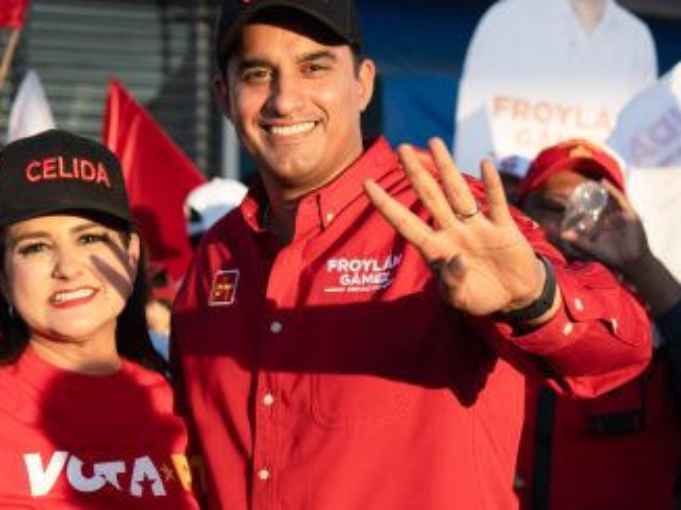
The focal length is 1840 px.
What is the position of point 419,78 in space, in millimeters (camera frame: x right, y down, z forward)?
(499, -1120, 11714)

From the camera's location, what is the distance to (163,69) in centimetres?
1192

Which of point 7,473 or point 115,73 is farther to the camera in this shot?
point 115,73

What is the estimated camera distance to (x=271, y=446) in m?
3.23

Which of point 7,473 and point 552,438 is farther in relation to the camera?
point 552,438

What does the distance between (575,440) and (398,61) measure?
7.60 meters

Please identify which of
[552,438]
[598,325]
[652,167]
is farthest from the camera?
[652,167]

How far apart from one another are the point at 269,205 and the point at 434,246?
0.89 meters

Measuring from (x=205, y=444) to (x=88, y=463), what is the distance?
0.73ft

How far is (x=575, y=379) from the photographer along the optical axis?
300 cm

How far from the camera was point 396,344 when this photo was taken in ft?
10.4

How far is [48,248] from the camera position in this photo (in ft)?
11.8

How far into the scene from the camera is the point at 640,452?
4.63m

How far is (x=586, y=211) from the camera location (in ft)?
12.6

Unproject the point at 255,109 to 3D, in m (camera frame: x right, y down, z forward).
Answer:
(-0.16, -0.28, 3.50)

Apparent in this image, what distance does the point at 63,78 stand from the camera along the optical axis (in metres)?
11.6

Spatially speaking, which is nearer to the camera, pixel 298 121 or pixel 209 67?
pixel 298 121

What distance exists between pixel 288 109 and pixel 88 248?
511 mm

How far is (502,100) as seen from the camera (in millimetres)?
7444

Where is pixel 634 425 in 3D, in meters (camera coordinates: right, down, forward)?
(0.73, 0.43, 4.62)

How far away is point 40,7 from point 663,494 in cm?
760

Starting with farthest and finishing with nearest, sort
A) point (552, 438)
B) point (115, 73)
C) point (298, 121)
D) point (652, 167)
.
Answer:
point (115, 73) > point (652, 167) > point (552, 438) > point (298, 121)

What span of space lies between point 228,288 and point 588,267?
747mm
